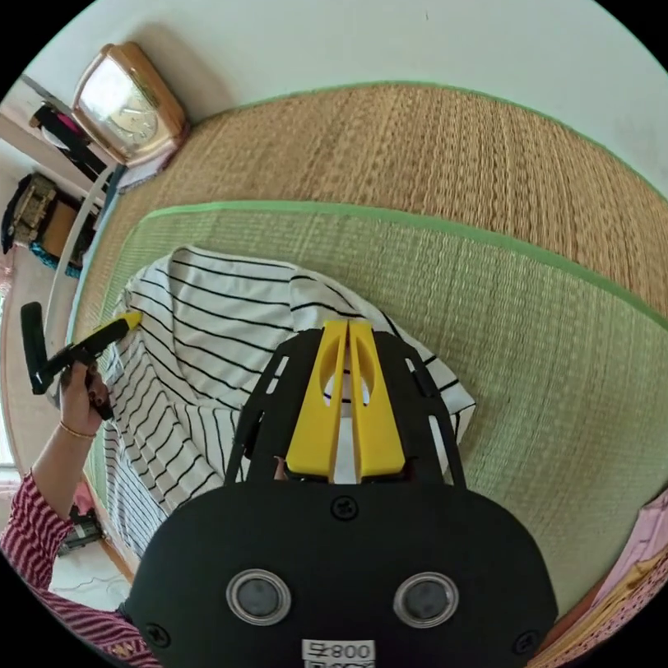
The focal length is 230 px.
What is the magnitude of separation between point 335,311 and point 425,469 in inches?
5.10

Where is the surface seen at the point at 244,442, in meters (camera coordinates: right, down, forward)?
(-0.029, 0.035, 0.067)

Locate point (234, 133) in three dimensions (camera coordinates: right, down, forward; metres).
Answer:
(-0.172, -0.331, 0.275)

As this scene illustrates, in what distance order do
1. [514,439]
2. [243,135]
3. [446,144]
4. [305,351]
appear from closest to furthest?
[305,351] → [514,439] → [446,144] → [243,135]

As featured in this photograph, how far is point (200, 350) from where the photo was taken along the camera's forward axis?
21.9cm

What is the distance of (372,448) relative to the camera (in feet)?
0.207

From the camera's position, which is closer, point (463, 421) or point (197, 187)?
point (463, 421)

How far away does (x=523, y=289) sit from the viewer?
0.142 meters

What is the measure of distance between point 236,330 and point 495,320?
0.223m

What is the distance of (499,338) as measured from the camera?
145 millimetres

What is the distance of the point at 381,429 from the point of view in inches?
2.68

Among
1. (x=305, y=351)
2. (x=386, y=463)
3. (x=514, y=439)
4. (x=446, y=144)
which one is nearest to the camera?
(x=386, y=463)

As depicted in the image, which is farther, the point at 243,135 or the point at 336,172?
the point at 243,135

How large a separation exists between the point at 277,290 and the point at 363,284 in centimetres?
7.5

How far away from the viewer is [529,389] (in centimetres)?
13.3

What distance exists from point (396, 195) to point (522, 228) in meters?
0.120

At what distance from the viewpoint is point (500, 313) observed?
14.7 centimetres

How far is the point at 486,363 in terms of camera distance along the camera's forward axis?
147 mm

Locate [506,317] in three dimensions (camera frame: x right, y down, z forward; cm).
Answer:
(13.2, -1.2, 14.5)

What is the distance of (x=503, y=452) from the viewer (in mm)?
134

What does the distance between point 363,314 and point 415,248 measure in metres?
0.071

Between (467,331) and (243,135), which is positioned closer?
(467,331)
